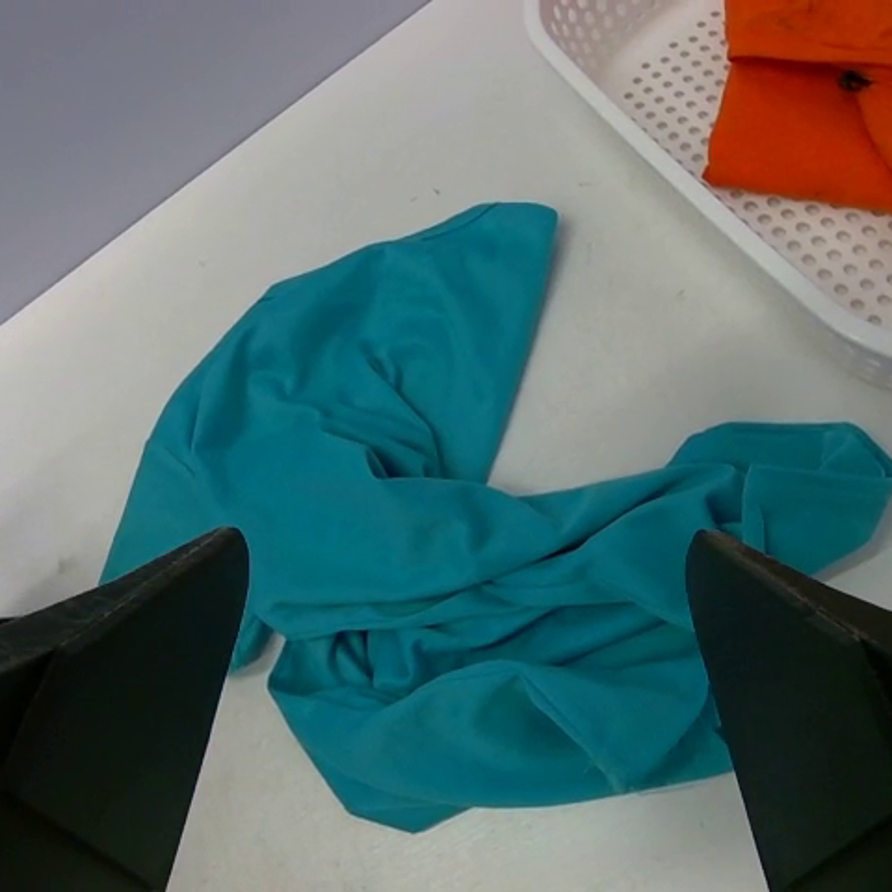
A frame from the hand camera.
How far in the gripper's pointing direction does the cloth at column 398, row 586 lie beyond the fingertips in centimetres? 11.0 cm
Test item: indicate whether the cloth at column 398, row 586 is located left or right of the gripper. Left
